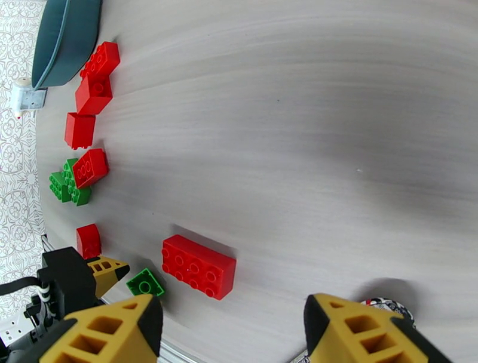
In relation to the red lego seen at column 206, row 270, is the stray green brick seen at column 58, row 187 right or left in the image? Answer: left
Would you say the stray green brick seen at column 58, row 187 is closer to the viewer than the red lego seen at column 206, row 270, or farther from the viewer? Answer: farther
in the photo, does the red lego seen at column 206, row 270 have to go down or up to get to the stray green brick seen at column 58, row 187? Answer: up
